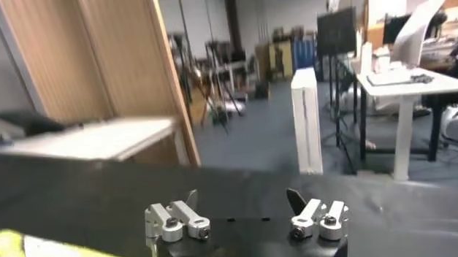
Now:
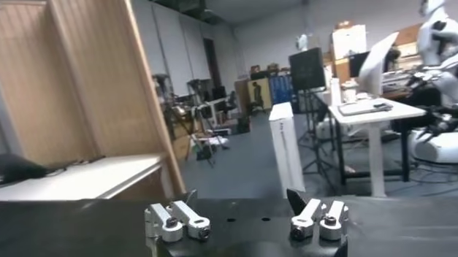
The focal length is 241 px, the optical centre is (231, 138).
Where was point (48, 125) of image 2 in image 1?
[65, 82]
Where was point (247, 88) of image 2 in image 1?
[268, 52]
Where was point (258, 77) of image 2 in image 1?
[280, 40]
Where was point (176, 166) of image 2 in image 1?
[190, 131]
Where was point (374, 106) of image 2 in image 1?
[411, 78]
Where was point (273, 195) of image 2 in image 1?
[288, 166]
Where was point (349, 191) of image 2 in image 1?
[368, 167]
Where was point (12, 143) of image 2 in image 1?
[35, 98]
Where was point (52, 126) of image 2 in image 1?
[70, 83]
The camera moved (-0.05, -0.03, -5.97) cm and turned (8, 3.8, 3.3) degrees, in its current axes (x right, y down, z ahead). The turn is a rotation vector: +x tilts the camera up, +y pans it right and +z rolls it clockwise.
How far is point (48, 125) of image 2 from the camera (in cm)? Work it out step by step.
In image 1: (65, 82)
Lens distortion: small
Corrected for the turn = (65, 82) rotated by (-8, -3.8, -3.3) degrees = (42, 125)
Disparity in x = 42 - 48 = -6 px, too small to triangulate
Depth by eye ≈ 198.7 cm
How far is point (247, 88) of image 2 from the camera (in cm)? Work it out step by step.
In image 1: (268, 52)
Lens distortion: small
Corrected for the turn = (268, 52) rotated by (-8, -3.8, -3.3) degrees = (247, 87)
Disparity in y = 87 - 88 = -1 px, too small to triangulate
Depth by eye ≈ 705.9 cm
